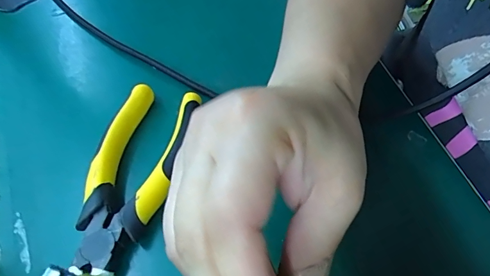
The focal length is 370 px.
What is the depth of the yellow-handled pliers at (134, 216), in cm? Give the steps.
Edge pixels: (150, 87), (83, 272)
Actual size across the view ≈ 12.8 cm
Apparent size = √((150 − 83)² + (272 − 87)²) = 197 px
Depth = focal length × actual size / apparent size = 370 × 12.8 / 197 = 24.0 cm
